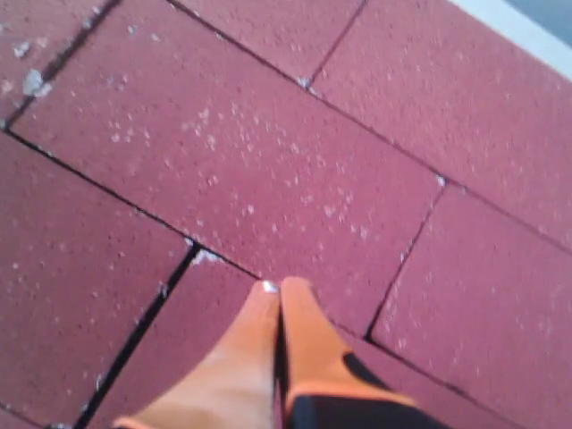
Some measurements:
Prompt: Point to a brick joint, then give the depth in millimetres.
Response: (224, 259), 254 mm

